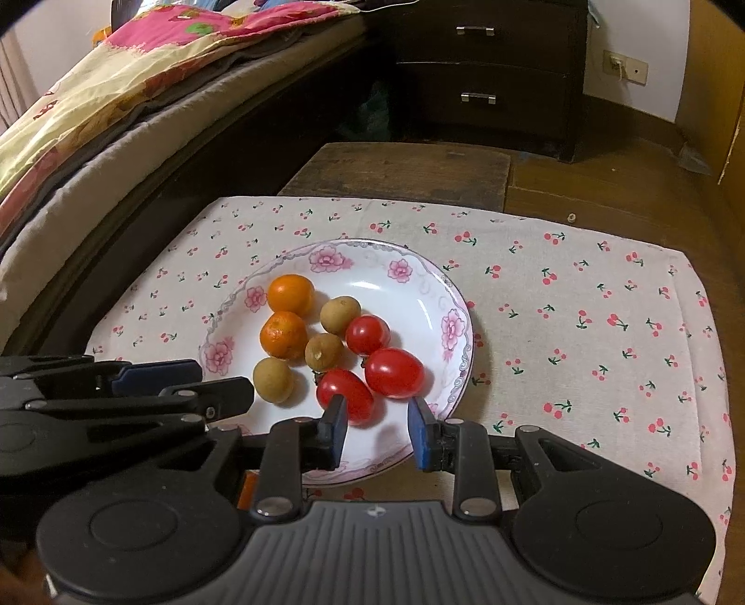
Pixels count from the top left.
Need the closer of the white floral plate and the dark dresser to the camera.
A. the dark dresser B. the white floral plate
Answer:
B
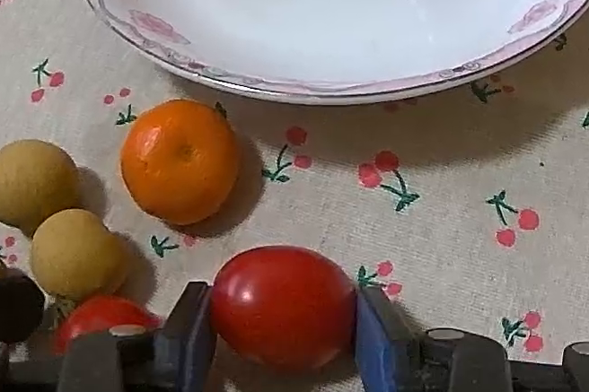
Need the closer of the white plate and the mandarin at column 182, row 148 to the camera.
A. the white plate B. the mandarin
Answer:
B
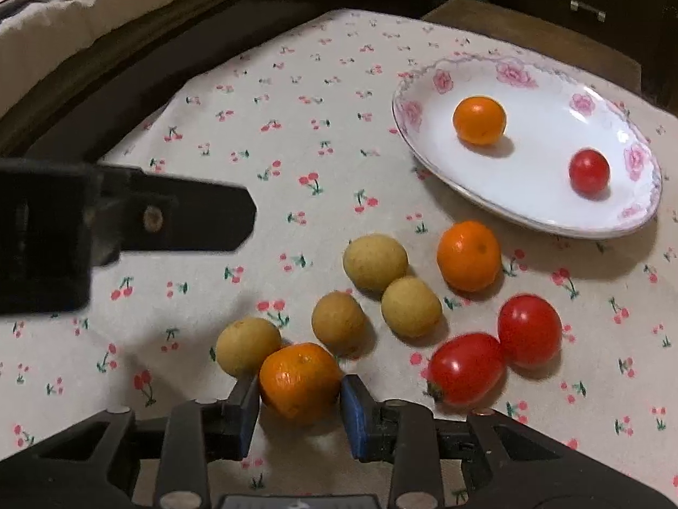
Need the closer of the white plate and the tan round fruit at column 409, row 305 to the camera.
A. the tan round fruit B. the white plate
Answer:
A
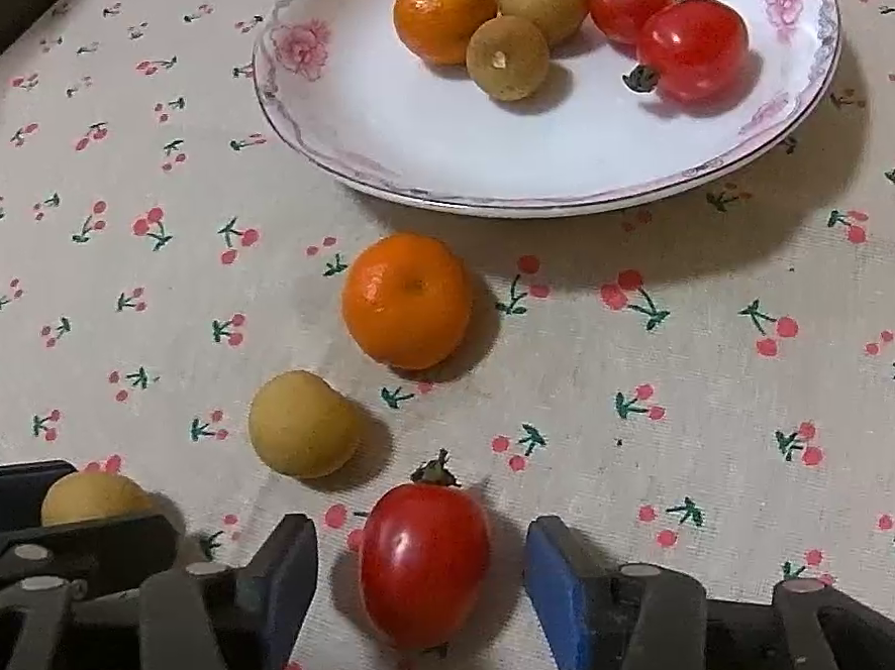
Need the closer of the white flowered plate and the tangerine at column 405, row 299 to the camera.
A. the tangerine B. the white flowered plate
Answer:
A
